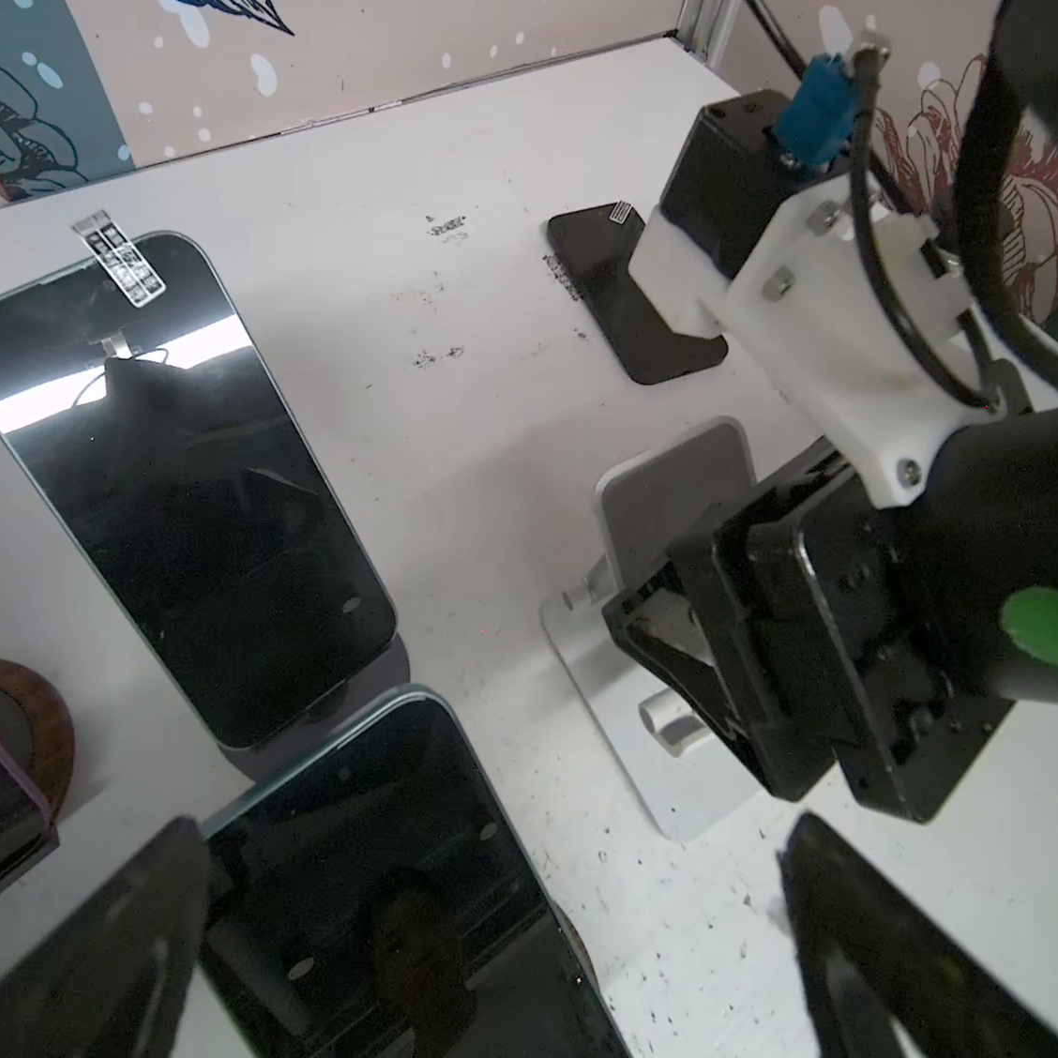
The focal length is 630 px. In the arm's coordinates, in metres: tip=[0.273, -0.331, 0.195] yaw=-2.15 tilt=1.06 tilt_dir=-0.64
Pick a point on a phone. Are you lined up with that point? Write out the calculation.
Phone: at (392, 885)
Going straight down, the gripper lands at: (458, 877)
Error right in the image ≈ -0.016 m
Error up in the image ≈ -0.002 m
Image right, in the arm's axes = (cos(yaw), sin(yaw)) = (cos(-2.15), sin(-2.15)) = (-0.547, -0.837)
Image up, in the arm's axes = (-sin(yaw), cos(yaw)) = (0.837, -0.547)
Move = error right × image right + error up × image up = -0.016 × (-0.547, -0.837) + (-0.002) × (0.837, -0.547) = (0.007, 0.014) m
Target = tip + move = (0.273, -0.331) + (0.007, 0.014) = (0.280, -0.317) m
Length of the move = √(0.007² + 0.014²) = 0.016 m
Lined up (within 0.02 m)? 0.016 < 0.02, so yes
